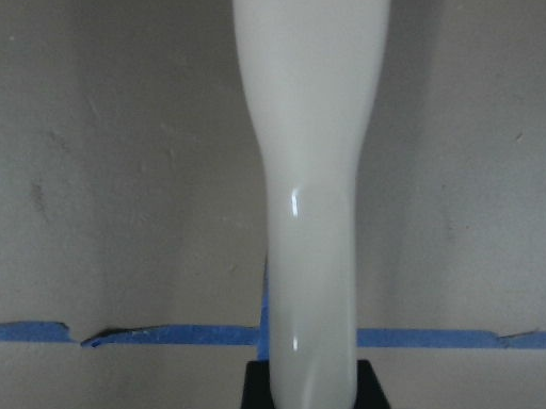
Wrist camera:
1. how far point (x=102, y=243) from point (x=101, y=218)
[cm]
1.0 cm
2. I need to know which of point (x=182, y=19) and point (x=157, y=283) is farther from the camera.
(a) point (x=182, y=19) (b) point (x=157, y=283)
(b) point (x=157, y=283)
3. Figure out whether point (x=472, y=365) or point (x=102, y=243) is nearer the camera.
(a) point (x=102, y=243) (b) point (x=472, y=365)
(a) point (x=102, y=243)
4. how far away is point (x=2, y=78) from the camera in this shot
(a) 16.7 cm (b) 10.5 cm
(a) 16.7 cm
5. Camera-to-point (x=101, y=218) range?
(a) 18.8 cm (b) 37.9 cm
(a) 18.8 cm
